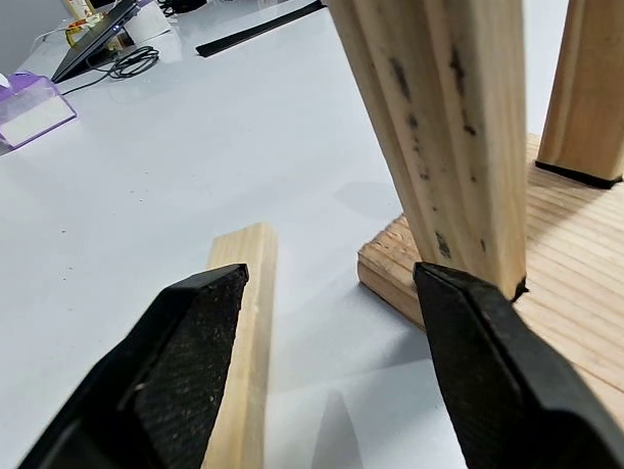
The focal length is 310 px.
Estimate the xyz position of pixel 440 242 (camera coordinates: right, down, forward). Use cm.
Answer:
(4.4, 0.3, 10.5)

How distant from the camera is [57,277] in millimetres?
227

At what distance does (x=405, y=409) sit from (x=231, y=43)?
61.2 cm

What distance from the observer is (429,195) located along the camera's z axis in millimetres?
92

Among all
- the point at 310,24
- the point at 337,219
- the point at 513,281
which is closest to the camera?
the point at 513,281

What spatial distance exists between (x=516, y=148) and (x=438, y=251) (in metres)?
0.042

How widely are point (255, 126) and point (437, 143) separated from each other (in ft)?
0.921

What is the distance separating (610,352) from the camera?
102 mm

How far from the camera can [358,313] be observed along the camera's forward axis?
0.154 meters

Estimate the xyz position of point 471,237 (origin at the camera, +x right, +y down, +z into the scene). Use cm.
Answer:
(5.0, 0.1, 9.5)

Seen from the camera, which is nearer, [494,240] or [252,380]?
[494,240]

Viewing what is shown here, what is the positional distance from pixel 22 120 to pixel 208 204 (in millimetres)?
359

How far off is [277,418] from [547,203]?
164mm

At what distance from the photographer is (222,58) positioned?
1.676ft

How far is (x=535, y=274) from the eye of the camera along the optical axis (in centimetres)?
12.8

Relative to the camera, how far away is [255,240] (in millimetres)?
182

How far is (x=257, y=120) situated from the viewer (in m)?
0.337

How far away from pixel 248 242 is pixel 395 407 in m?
0.115

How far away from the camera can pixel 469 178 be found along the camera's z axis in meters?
0.080

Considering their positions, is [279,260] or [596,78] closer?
[596,78]

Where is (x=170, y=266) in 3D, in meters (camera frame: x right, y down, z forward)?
(-0.095, 0.022, 0.210)

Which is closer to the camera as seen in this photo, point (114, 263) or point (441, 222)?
point (441, 222)

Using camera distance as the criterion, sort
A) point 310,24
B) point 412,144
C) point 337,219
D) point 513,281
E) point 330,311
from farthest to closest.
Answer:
point 310,24, point 337,219, point 330,311, point 513,281, point 412,144
